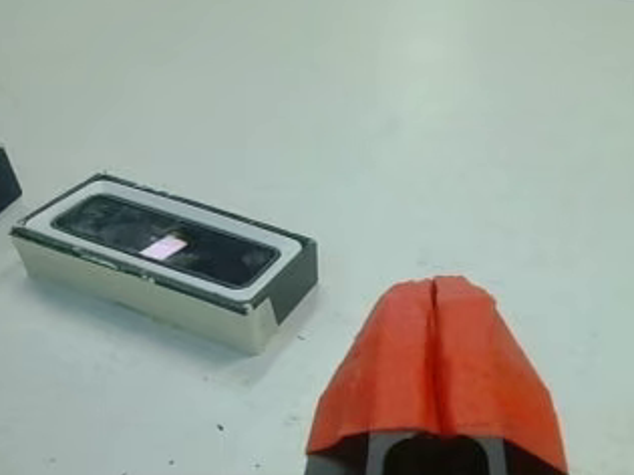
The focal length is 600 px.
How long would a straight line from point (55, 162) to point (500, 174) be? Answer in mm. 226 millimeters
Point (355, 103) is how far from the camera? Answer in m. 0.39 meters, roughly.
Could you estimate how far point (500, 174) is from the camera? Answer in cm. That's 32 centimeters.
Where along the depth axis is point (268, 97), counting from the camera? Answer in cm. Its depth is about 40 centimeters.
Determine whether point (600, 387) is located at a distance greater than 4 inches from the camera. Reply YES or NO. YES
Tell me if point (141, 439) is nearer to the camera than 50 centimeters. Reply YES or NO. YES
